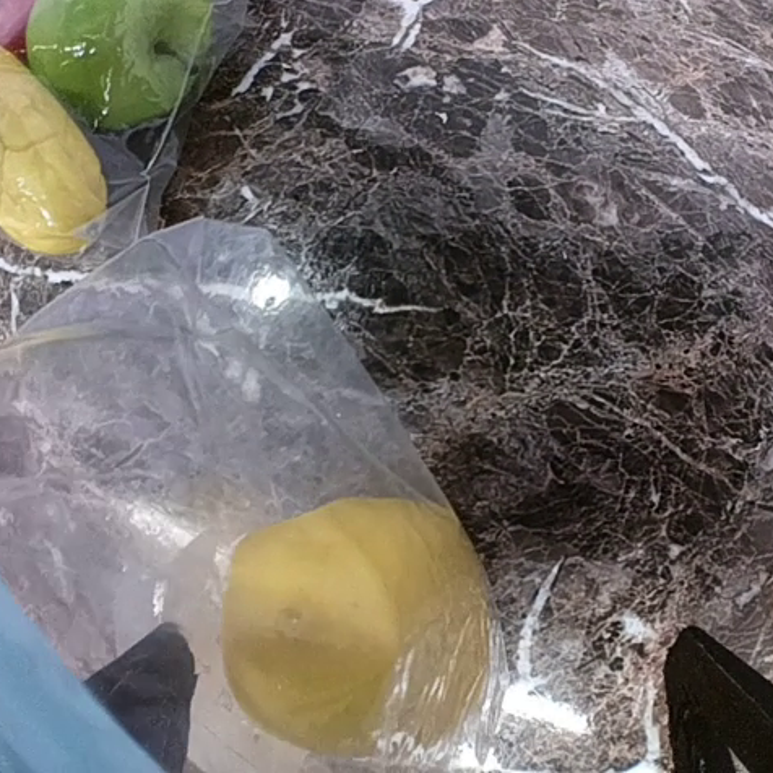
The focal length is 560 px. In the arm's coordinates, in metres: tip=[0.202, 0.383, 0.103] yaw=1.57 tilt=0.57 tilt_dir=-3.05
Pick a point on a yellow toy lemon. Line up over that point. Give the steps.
Yellow toy lemon: at (26, 164)
Spot straight below the gripper: (448, 569)
Offset right in the image ≈ -0.136 m
Offset up in the image ≈ 0.133 m
Image right, in the arm's axes = (cos(yaw), sin(yaw)) = (cos(1.57), sin(1.57)) = (0.001, 1.000)
Image up, in the arm's axes = (-sin(yaw), cos(yaw)) = (-1.000, 0.001)
Move = offset right × image right + offset up × image up = -0.136 × (0.001, 1.000) + 0.133 × (-1.000, 0.001) = (-0.133, -0.136) m
Goal = tip + move = (0.202, 0.383) + (-0.133, -0.136) = (0.069, 0.247) m
Length of the move = √((-0.133)² + (-0.136)²) = 0.190 m
Lined up to begin with (within 0.02 m)? 0.190 ≥ 0.02, so no
